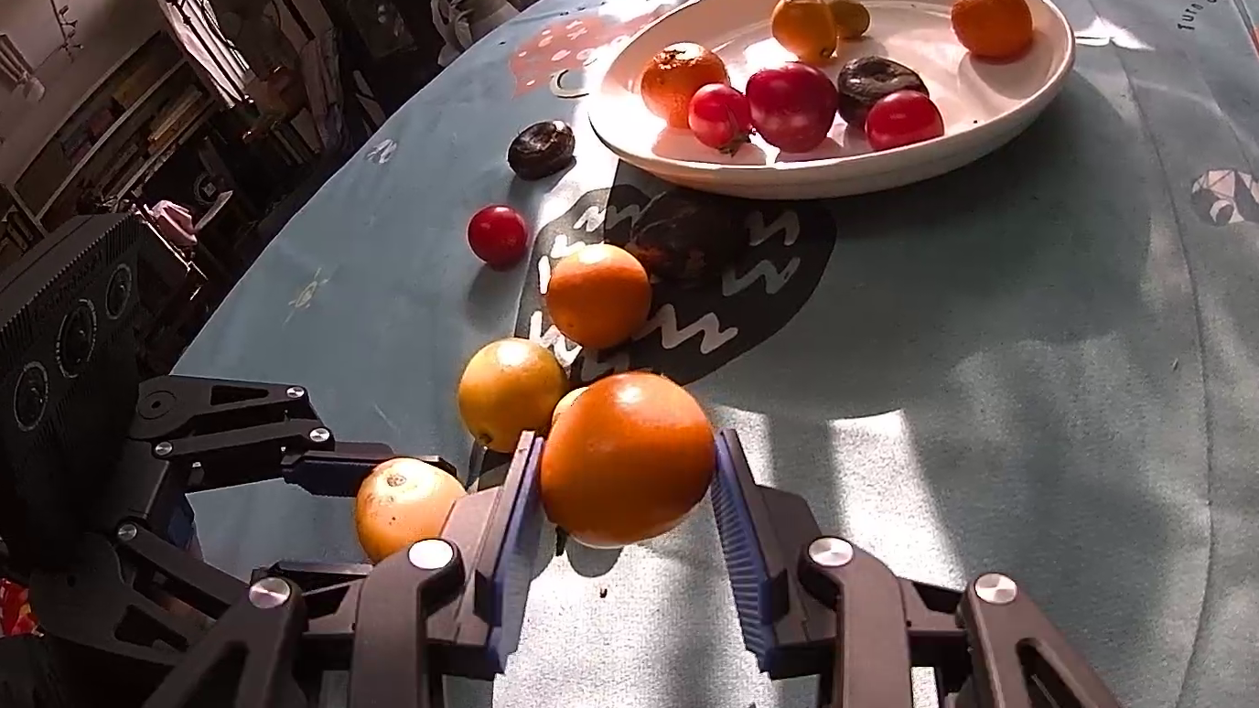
Q1. Suppose a fan blew on the plate seen at (984, 102) from the side that faces the centre of the picture. Which way would it get pushed, left or right?
A1. Right.

Q2. After exchanging the positions of the dark round fruit seen at (541, 152) and the orange seen at (628, 461), would the camera see the orange seen at (628, 461) as the more distant of the two?
A2. Yes.

Q3. Suppose a sheet of paper hides the photo's right half. Would most of the plate seen at (984, 102) be hidden?
A3. Yes.

